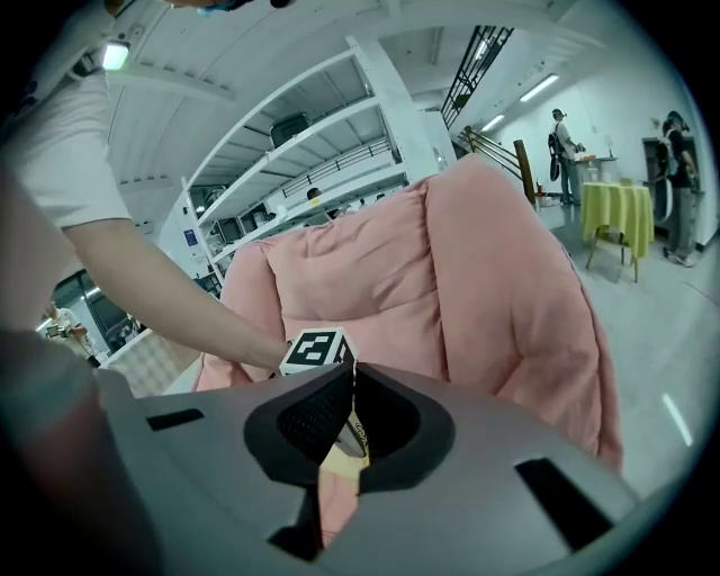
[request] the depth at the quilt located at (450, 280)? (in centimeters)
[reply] Close to 22.5 centimeters.
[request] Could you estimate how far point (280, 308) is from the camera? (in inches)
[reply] Looks like 15.4 inches.
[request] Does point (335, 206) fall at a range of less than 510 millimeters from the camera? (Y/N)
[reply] N
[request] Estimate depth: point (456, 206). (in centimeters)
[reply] I'd estimate 21.9 centimeters.
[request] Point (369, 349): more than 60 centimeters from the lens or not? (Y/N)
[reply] N
